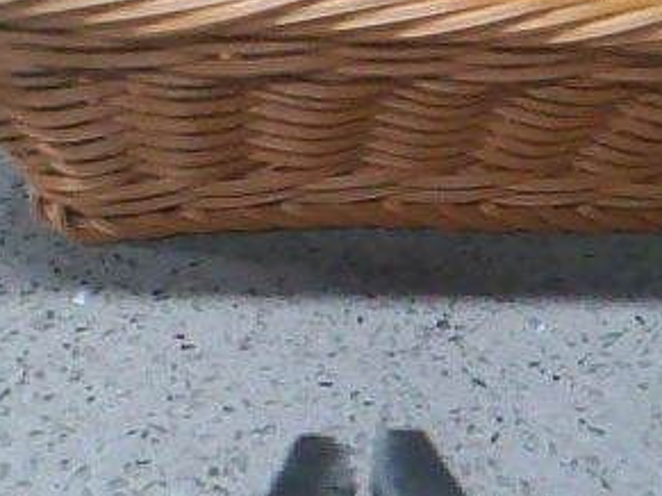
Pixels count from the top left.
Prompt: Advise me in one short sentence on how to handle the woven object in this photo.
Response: Grip it gently by its sturdy rim so the woven strands don't bend or snap.

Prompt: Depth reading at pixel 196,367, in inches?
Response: around 8.0 inches

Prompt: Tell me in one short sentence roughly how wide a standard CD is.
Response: A standard CD is about 12 centimetres across.

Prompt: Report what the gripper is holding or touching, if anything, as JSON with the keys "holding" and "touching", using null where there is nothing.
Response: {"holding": null, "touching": null}

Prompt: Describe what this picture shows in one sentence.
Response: A brown wicker basket sits on a light grey speckled surface, with the two dark tips of a gripper visible at the bottom edge.

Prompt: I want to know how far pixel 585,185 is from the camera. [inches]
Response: around 8.5 inches

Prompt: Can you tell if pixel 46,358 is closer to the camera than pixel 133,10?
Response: no

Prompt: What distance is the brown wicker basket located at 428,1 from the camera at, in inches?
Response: around 6.6 inches

